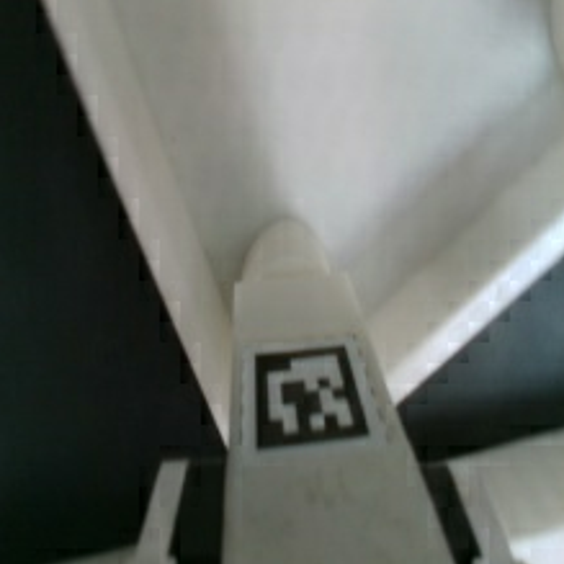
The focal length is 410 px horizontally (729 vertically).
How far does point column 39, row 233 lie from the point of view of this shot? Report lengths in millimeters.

136 millimeters.

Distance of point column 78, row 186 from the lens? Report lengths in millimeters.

133 millimeters.

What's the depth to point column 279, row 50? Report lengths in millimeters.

124 millimeters.

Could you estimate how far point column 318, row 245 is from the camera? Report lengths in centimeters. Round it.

13 centimeters.

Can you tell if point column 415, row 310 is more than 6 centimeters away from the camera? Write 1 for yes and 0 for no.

1

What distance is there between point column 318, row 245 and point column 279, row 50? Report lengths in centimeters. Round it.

4 centimeters.

